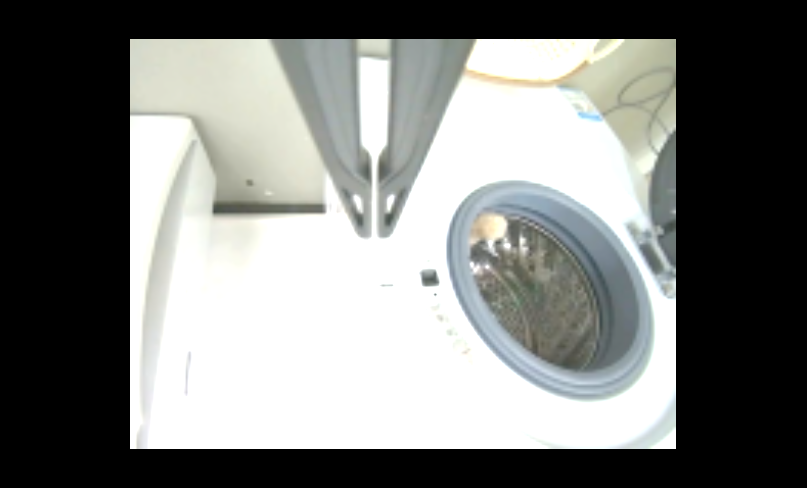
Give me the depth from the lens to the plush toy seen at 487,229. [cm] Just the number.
54.7
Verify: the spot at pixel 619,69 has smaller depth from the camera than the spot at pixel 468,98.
nope
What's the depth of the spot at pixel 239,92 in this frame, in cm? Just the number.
57.0
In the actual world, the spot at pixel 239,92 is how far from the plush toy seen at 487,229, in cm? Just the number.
59.0
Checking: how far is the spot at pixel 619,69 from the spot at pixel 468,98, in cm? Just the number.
47.3
